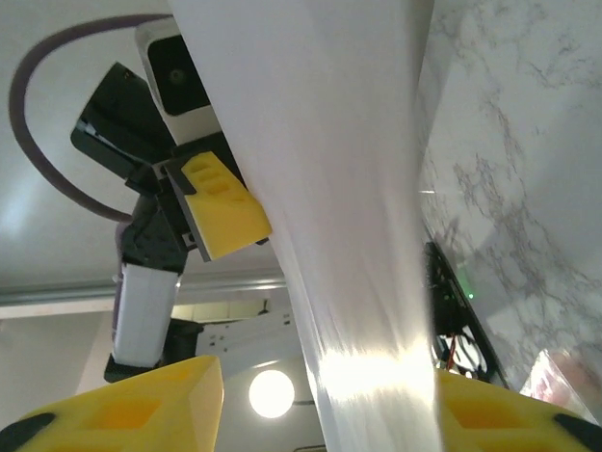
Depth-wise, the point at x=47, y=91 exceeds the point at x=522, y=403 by 48.3 cm.
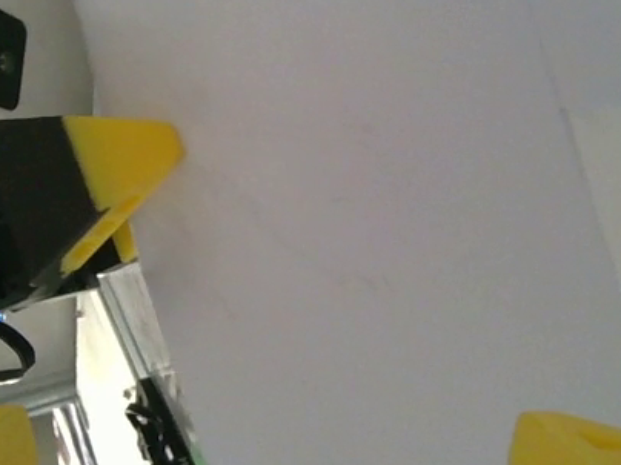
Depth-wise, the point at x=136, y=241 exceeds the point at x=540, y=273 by 9.6 cm.
